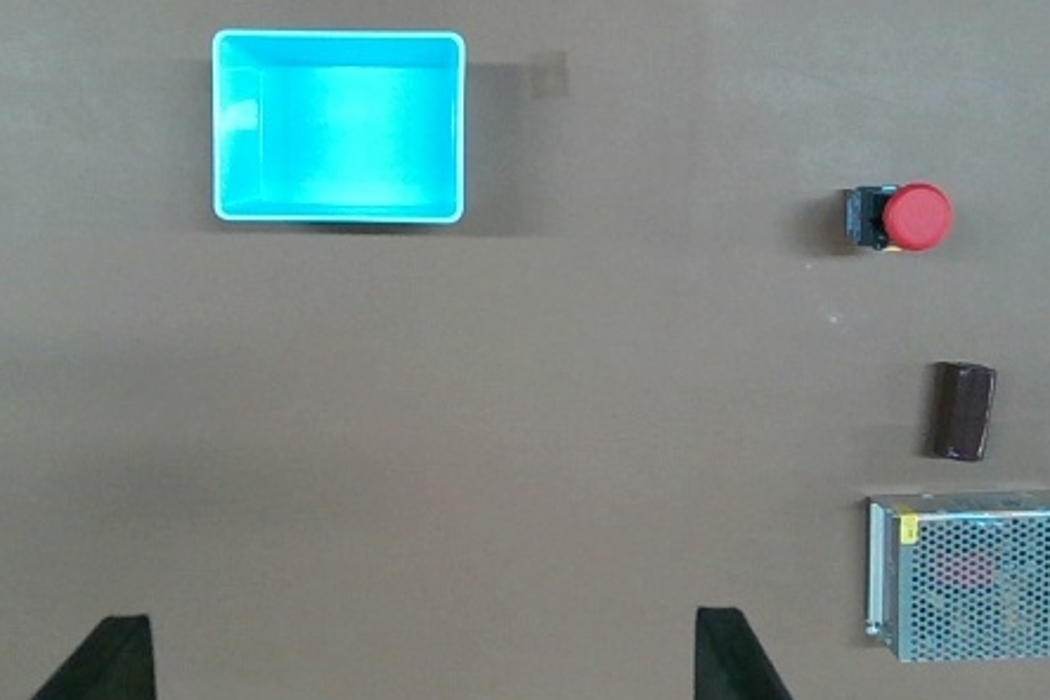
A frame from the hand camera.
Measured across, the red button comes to 41 mm.
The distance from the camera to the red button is 533 mm.
